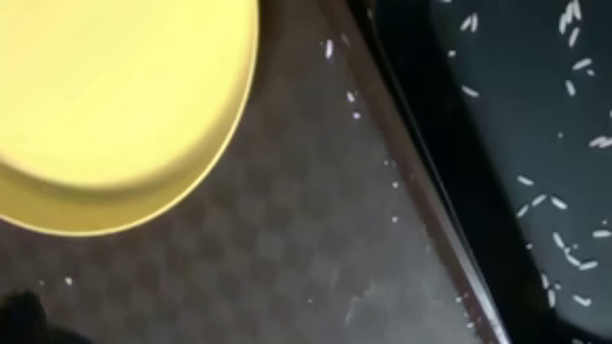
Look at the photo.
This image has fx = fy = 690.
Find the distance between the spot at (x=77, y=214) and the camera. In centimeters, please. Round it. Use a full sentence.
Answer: In camera coordinates, the spot at (x=77, y=214) has a depth of 31 cm.
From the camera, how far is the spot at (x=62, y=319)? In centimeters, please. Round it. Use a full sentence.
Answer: From where the picture was taken, the spot at (x=62, y=319) is about 34 cm away.
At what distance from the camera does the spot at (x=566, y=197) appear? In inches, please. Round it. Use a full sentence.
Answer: In this image, the depth of the spot at (x=566, y=197) is roughly 9 in.
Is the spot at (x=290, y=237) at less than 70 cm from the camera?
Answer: yep
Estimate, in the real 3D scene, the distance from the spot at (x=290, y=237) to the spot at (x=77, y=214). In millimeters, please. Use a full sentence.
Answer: Measured in 3D, the distance from the spot at (x=290, y=237) to the spot at (x=77, y=214) is 96 mm.
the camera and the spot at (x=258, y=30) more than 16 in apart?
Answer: nope
